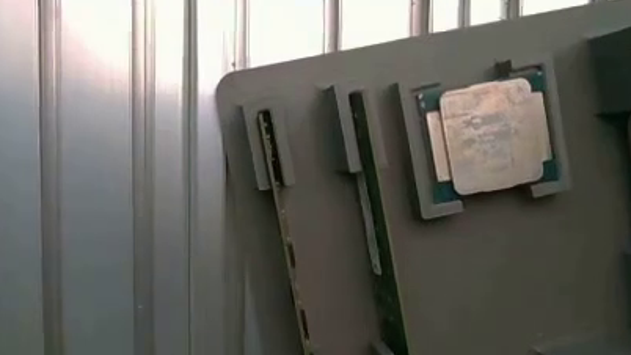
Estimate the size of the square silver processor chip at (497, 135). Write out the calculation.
True span ≈ 4.8 cm
Endpoints: (432, 146), (546, 127)
Span in pixels = √((546 − 432)² + (146 − 127)²) = 116 px
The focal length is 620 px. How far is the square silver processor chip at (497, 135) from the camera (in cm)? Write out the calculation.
Distance from the camera = focal length × true span ÷ span in pixels = 620 × 4.8 ÷ 116 = 25.7 cm
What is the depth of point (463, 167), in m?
0.251
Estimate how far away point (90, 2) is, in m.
0.263
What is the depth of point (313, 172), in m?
0.262
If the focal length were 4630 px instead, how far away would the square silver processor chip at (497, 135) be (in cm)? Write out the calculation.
Distance from the camera = focal length × true span ÷ span in pixels = 4630 × 4.8 ÷ 116 = 191.6 cm
